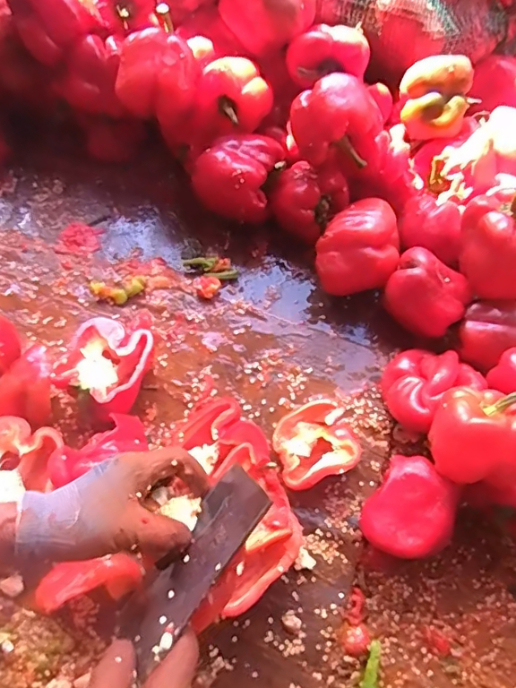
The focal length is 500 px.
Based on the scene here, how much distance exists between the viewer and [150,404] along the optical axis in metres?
0.570

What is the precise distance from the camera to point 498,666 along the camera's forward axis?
470mm

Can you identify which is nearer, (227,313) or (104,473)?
(104,473)

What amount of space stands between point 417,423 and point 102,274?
0.422m

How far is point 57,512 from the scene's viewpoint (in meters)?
0.346

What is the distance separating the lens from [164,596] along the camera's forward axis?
1.198 feet

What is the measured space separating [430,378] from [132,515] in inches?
12.85

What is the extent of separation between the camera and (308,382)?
1.900 ft

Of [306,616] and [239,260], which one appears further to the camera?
[239,260]

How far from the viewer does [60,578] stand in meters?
0.468

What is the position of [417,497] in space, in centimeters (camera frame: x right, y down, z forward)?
(14.7, 14.2, 46.1)

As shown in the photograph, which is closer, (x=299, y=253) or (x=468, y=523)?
(x=468, y=523)

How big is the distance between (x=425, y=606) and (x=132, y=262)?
0.514 meters

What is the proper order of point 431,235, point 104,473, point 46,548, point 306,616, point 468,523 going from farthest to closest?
point 431,235 > point 468,523 > point 306,616 > point 104,473 > point 46,548

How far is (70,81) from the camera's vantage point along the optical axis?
0.631 m

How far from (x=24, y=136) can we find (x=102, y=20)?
7.77 inches

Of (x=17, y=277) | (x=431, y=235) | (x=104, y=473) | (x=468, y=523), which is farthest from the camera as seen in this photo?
(x=17, y=277)

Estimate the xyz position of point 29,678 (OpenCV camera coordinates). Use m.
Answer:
(-0.215, 0.314, 0.469)

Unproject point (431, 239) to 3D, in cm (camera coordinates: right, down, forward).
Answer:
(20.4, -12.3, 58.7)

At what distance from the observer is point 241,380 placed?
57.9cm

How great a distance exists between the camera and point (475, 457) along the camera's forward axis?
0.422 meters

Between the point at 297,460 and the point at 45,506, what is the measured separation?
0.835 ft

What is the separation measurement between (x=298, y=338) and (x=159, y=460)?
26.6 centimetres
